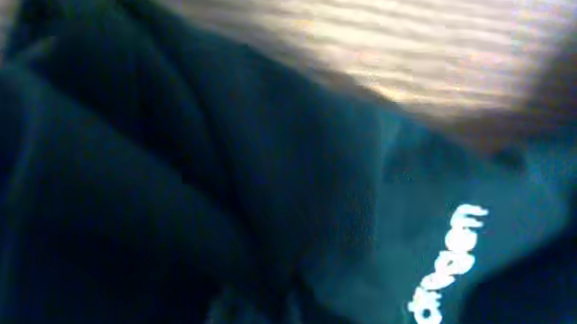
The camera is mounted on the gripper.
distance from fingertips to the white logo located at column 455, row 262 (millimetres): 92
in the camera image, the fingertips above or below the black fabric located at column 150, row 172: below
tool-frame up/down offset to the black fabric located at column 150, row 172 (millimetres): 30 up
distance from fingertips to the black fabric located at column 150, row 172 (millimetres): 44
